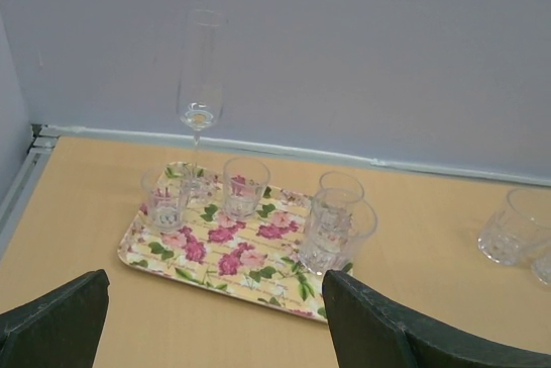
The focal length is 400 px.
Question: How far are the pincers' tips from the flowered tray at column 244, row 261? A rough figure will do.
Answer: Measured from the fingertips, the flowered tray at column 244, row 261 is 37 centimetres away.

